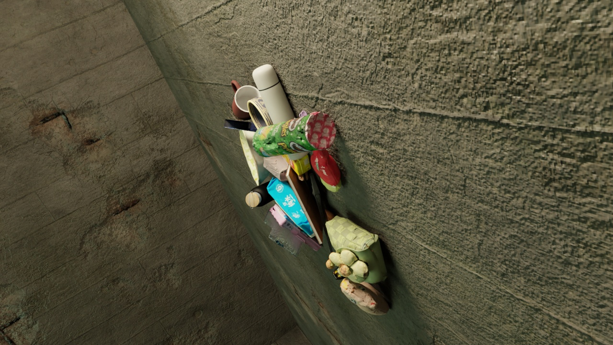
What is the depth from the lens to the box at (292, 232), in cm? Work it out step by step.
Edges: (270, 208), (317, 250)
Physical span across the view ≈ 20.0 cm
Span in pixels = √((317 − 270)² + (250 − 208)²) = 63 px
Focal length ≈ 440 px
Distance from the camera = focal length × physical span ÷ span in pixels = 440 × 20.0 ÷ 63 = 139.7 cm
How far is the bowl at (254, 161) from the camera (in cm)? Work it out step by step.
Edges: (244, 130), (263, 182)
Physical span across the view ≈ 17.5 cm
Span in pixels = √((263 − 244)² + (182 − 130)²) = 55 px
Distance from the camera = focal length × physical span ÷ span in pixels = 440 × 17.5 ÷ 55 = 140.0 cm
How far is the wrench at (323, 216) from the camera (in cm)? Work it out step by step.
Edges: (312, 171), (331, 252)
Physical span across the view ≈ 21.8 cm
Span in pixels = √((331 − 312)² + (252 − 171)²) = 83 px
Distance from the camera = focal length × physical span ÷ span in pixels = 440 × 21.8 ÷ 83 = 115.6 cm
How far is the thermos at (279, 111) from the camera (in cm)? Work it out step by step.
Edges: (259, 66), (301, 158)
Physical span across the view ≈ 23.0 cm
Span in pixels = √((301 − 259)² + (158 − 66)²) = 101 px
Distance from the camera = focal length × physical span ÷ span in pixels = 440 × 23.0 ÷ 101 = 100.2 cm
